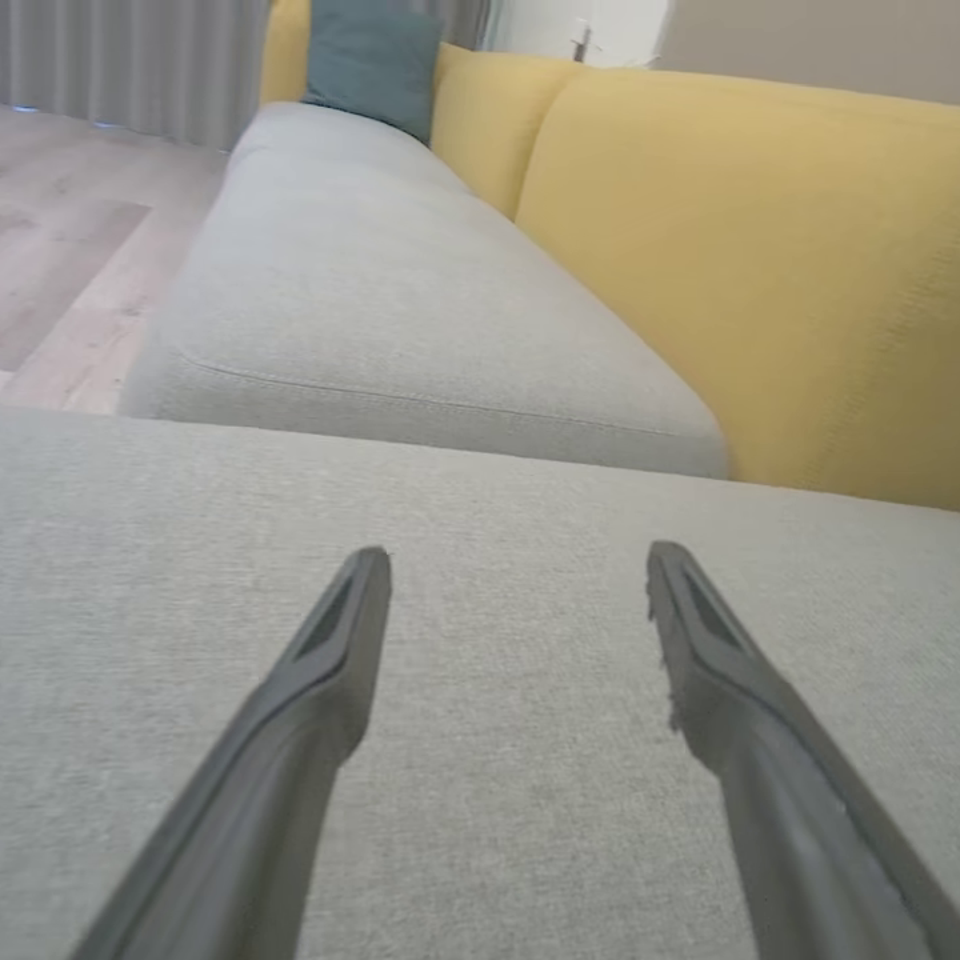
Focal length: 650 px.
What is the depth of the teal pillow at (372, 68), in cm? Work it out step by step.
Real size ≈ 43.0 cm
Endpoints: (308, 61), (432, 75)
Size in pixels = √((432 − 308)² + (75 − 61)²) = 125 px
Depth = focal length × real size ÷ size in pixels = 650 × 43.0 ÷ 125 = 223.6 cm
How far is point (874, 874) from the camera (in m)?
0.057
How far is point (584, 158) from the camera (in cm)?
116.3
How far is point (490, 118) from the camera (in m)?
1.689
